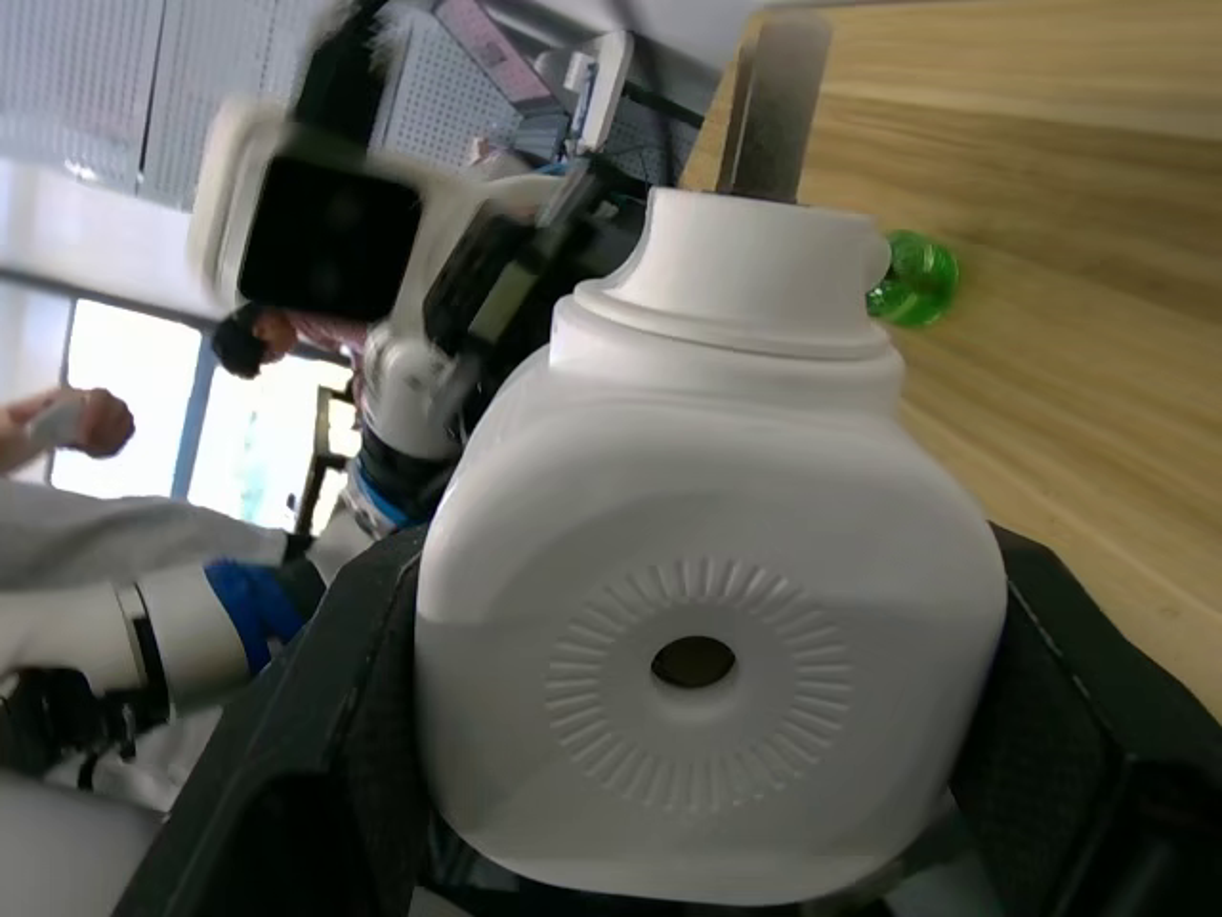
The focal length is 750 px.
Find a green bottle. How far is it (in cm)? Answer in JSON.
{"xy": [913, 295], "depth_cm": 33.8}
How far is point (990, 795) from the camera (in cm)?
7.4
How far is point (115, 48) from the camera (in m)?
1.142
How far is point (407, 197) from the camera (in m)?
0.196
